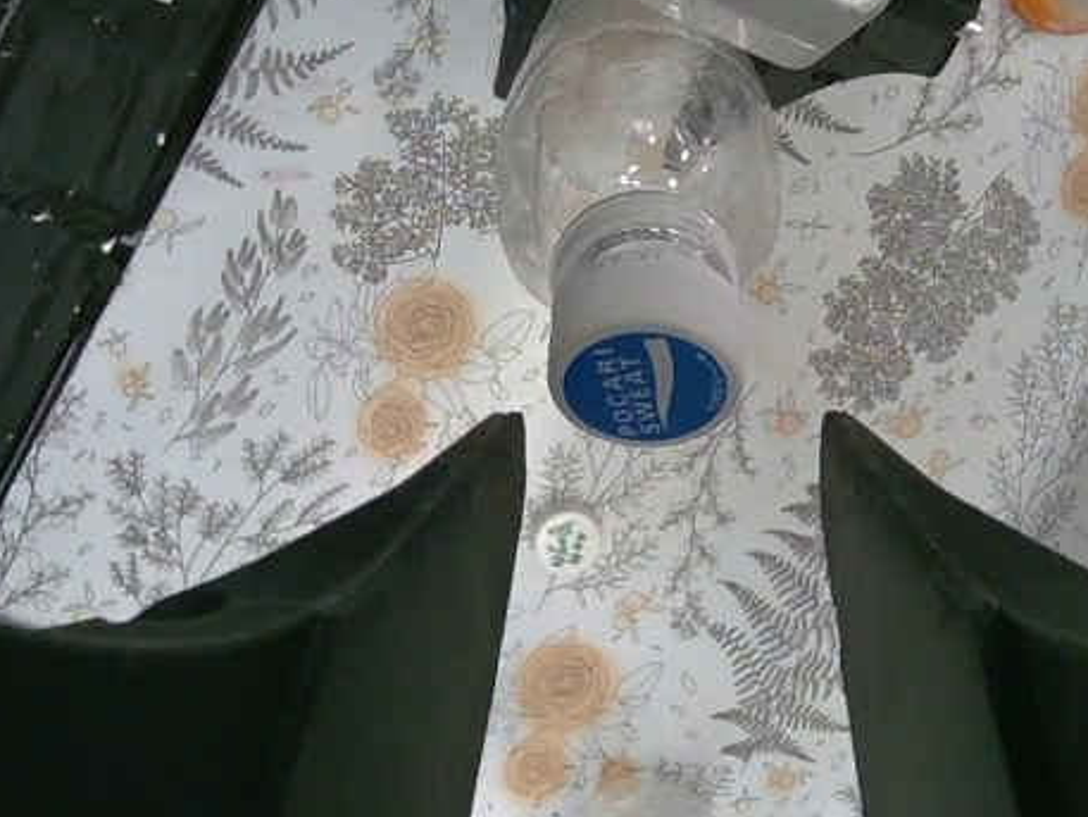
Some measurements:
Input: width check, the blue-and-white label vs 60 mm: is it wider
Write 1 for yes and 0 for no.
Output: 0
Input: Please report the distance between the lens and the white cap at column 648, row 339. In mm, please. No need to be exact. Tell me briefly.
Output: It's 134 mm away.
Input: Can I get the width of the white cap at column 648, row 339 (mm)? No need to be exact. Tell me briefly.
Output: I'd estimate 28 mm.
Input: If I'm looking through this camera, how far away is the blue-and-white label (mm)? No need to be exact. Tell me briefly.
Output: Estimated at 140 mm.
